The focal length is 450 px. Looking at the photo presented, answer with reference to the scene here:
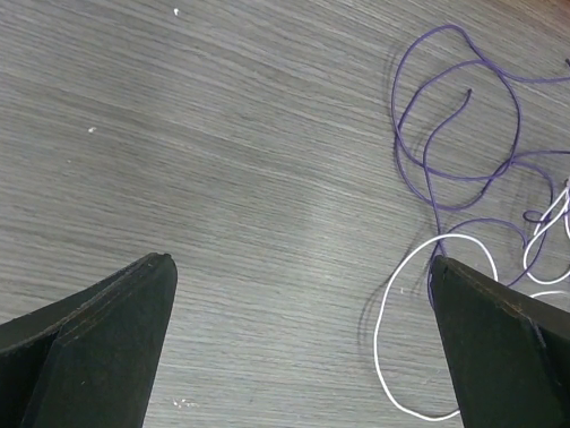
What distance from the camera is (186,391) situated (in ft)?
0.825

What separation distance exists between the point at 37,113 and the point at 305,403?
218mm

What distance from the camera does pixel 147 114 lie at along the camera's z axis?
22.9cm

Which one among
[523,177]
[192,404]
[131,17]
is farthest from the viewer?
[523,177]

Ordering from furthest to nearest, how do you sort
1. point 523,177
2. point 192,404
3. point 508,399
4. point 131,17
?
point 523,177 > point 192,404 > point 131,17 > point 508,399

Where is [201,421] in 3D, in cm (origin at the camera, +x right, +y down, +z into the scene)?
(-4.7, 11.9, 25.6)

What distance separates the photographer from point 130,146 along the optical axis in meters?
0.228

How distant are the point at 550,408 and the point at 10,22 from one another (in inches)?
9.78

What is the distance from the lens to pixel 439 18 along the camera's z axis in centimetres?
26.9

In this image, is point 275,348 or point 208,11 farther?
point 275,348

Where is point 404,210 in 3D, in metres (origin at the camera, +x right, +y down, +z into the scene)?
(0.076, -0.002, 0.278)

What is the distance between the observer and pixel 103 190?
0.745 ft

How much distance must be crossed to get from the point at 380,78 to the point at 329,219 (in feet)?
0.293

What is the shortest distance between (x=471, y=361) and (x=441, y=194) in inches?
7.39

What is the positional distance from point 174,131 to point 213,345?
0.392 feet

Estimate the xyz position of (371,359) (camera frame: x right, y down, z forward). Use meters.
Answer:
(0.056, 0.094, 0.284)

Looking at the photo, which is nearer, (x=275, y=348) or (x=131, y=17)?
(x=131, y=17)

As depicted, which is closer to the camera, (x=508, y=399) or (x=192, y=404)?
(x=508, y=399)

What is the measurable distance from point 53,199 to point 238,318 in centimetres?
11.4

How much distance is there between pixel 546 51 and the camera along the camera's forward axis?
0.296 m

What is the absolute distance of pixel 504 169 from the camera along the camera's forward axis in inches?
11.68

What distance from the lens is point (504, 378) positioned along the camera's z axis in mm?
93

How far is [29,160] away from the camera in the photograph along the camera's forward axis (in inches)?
8.52
